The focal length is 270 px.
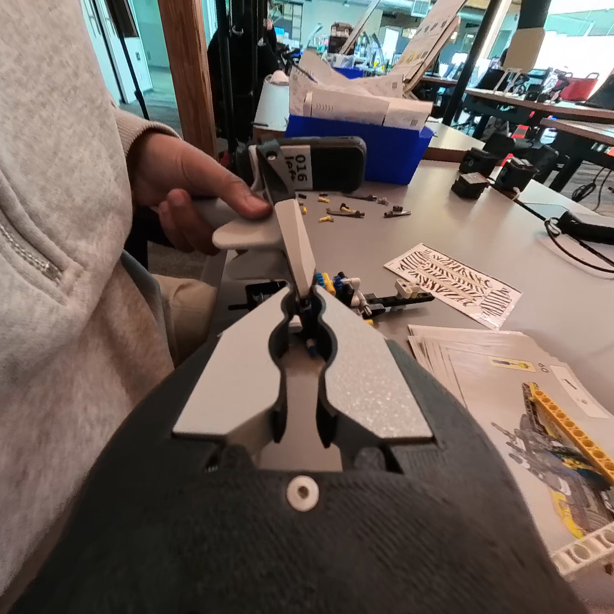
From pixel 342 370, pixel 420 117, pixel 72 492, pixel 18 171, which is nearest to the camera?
pixel 342 370

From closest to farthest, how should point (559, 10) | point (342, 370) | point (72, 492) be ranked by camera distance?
point (342, 370), point (72, 492), point (559, 10)

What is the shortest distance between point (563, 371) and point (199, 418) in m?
0.327

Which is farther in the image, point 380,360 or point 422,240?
point 422,240

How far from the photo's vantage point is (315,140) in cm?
24.3

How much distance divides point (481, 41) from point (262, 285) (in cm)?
175.0

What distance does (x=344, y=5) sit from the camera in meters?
4.764

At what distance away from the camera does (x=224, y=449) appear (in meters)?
0.061

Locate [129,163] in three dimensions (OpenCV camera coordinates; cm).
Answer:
(-14.3, -11.5, 21.3)

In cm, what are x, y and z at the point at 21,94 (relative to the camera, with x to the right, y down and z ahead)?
(-12.7, -9.4, 11.8)

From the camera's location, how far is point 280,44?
216.7 centimetres

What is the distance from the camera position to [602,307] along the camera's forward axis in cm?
33.6

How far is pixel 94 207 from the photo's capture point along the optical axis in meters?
0.159

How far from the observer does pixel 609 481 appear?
0.157m

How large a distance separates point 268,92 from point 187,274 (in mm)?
899

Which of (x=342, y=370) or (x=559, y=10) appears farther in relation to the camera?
(x=559, y=10)

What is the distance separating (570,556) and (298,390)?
0.542 ft

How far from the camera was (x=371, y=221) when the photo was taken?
17.45 inches

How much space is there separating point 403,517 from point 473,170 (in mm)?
850

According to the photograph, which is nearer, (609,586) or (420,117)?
(609,586)

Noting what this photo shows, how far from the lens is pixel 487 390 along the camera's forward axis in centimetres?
22.6

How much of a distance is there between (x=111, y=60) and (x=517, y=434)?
576.5 centimetres

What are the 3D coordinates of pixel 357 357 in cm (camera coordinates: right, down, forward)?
(1.6, 1.7, 8.6)
